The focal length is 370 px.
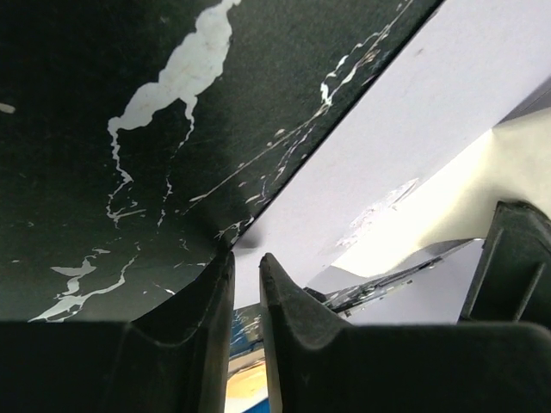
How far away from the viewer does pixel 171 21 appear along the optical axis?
0.175 ft

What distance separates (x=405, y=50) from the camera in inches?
3.42

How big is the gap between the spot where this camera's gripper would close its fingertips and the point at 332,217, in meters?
0.043

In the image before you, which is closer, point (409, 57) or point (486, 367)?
point (486, 367)

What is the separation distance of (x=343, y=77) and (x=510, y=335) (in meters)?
0.065

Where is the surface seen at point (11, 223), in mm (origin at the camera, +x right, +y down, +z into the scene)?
(-55, 3, 73)

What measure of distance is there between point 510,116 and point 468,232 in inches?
2.69

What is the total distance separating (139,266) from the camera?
0.120 metres

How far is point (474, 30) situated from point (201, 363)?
0.316 ft

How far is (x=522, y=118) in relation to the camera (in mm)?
157

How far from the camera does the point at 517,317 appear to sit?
20.4 centimetres

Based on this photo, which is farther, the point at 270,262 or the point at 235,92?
the point at 270,262

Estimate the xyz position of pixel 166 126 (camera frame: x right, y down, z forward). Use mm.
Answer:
(-21, -16, 71)

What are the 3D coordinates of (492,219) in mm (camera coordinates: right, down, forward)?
(107, 7, 190)

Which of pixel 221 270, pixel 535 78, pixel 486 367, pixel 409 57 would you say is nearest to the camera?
pixel 486 367

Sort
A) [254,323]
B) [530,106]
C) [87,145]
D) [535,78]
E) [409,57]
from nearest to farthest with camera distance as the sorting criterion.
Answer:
[87,145] → [409,57] → [535,78] → [530,106] → [254,323]

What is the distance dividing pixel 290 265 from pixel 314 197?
0.075 metres

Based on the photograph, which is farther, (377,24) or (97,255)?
(97,255)

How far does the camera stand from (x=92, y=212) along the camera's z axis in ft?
0.274

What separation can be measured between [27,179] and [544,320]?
0.243 m

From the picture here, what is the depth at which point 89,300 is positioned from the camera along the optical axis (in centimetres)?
12.5

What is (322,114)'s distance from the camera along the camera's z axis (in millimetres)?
94

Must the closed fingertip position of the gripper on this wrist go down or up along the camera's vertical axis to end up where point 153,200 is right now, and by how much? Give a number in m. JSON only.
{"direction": "up", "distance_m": 0.021}

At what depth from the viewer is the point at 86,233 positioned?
0.293 feet

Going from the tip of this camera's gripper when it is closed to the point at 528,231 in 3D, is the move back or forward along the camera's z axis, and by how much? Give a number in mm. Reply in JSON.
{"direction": "forward", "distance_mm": 26}

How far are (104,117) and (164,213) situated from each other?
0.041 meters

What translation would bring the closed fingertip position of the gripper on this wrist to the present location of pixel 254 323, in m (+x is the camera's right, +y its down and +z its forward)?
(-0.007, 0.089, 0.194)
